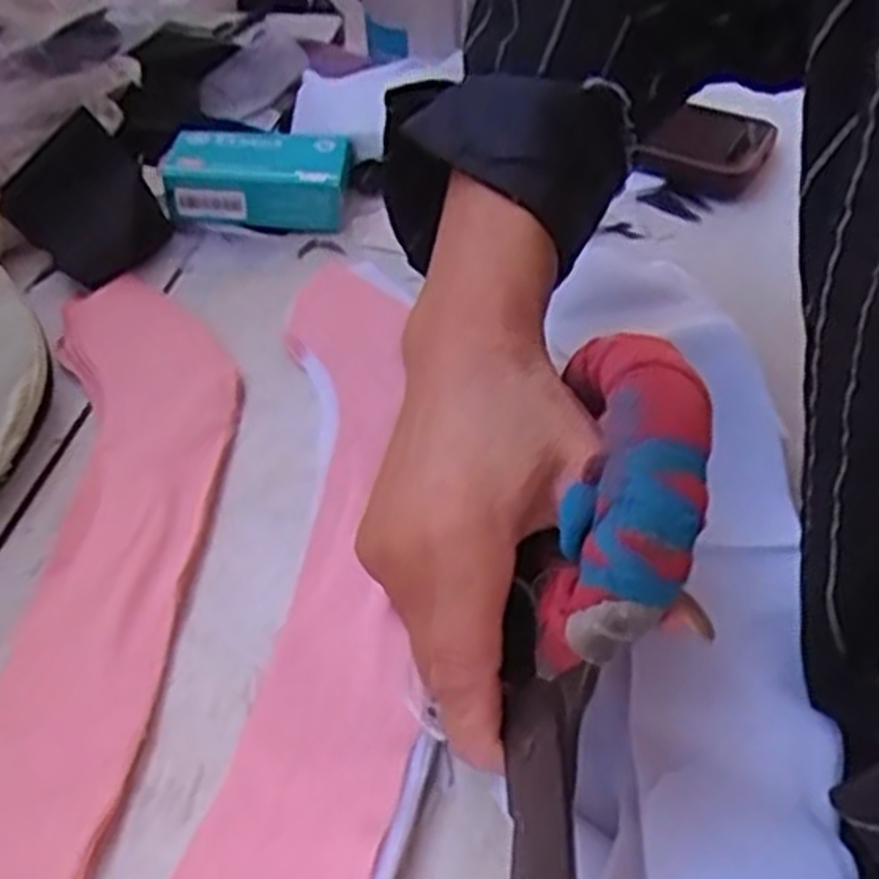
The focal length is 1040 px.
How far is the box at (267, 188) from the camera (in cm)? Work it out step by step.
Endpoints: (160, 171), (348, 181)
True size ≈ 11.1 cm
Size in pixels = sqrt((348 - 160)^2 + (181 - 171)^2) = 188 px
Distance = focal length * true size / size in pixels = 1040 * 11.1 / 188 = 61.4 cm
